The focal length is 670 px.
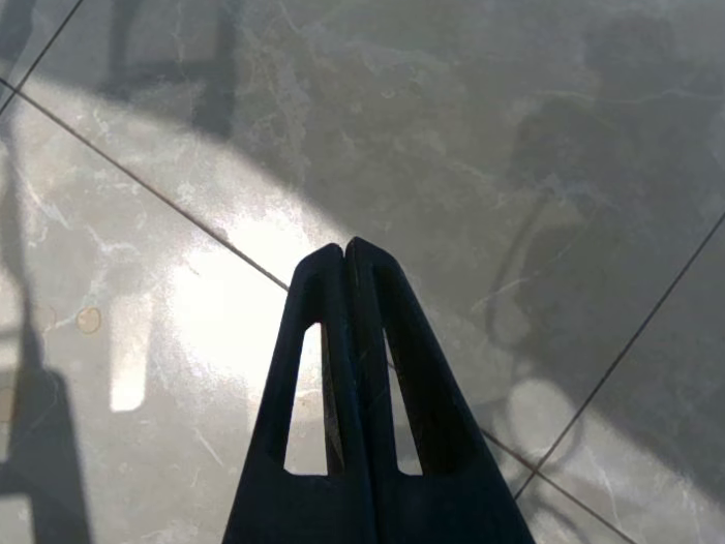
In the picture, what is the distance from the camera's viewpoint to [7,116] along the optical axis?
593mm

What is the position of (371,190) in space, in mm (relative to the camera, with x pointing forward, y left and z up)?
(606, -7, 72)

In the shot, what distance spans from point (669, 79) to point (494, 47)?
6.15 inches

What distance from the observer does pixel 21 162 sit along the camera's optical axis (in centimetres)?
59.2

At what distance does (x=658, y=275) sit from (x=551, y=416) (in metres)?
0.156

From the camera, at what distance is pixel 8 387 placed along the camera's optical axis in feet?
1.909

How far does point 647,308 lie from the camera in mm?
610

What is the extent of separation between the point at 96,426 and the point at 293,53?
0.387 m

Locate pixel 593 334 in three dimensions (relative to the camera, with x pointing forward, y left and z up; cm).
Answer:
(60.7, -20.2, -5.6)

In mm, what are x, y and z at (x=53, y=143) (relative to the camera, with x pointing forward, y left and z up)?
(594, 288, 120)

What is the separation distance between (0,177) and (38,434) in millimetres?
243

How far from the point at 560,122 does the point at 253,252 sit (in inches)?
11.71

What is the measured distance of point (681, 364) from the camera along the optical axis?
610 millimetres

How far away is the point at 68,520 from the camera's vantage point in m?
0.579

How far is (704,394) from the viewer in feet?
2.001

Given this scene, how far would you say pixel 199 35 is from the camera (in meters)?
0.605

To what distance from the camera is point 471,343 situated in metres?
0.602

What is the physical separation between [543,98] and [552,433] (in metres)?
0.298
